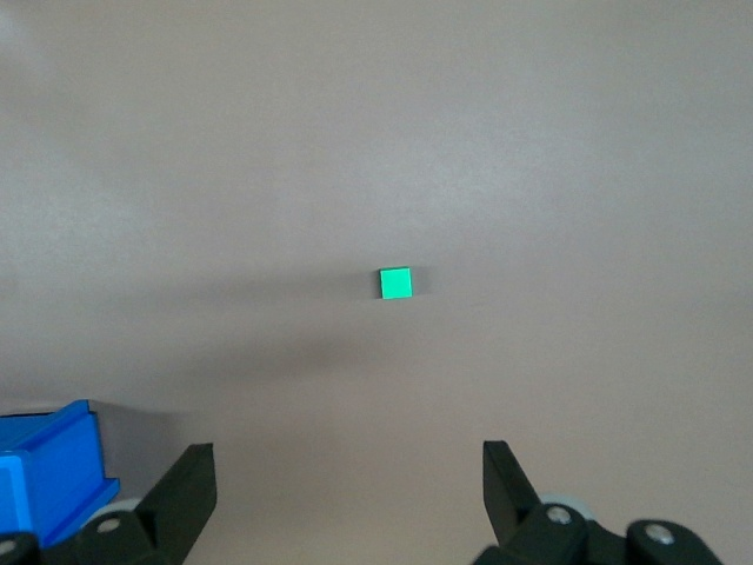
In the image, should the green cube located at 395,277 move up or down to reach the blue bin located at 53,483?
Down
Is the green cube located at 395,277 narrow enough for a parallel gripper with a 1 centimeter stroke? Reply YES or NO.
NO
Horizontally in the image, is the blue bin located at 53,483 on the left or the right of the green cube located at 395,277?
Left
